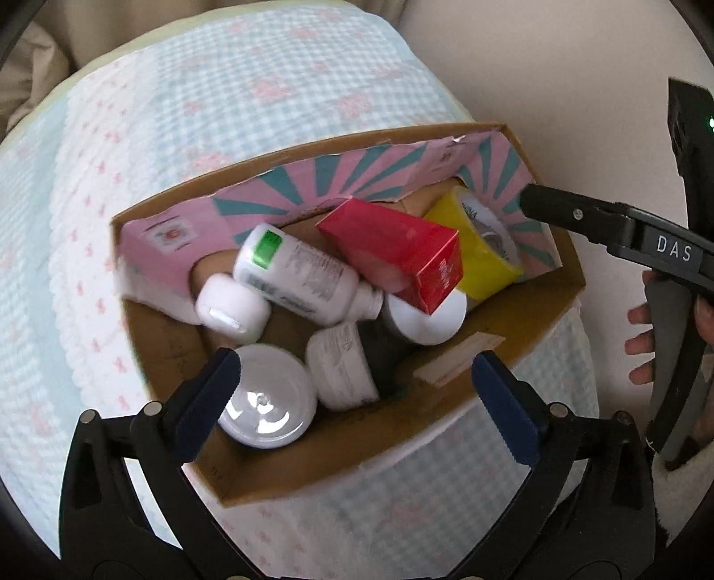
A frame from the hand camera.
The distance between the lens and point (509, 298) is 23.1 cm.
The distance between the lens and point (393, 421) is 13.7 cm.
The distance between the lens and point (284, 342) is 19.9 cm.
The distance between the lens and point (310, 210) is 20.5 cm.
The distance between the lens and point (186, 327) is 16.2 cm.
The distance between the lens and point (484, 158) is 22.8 cm.
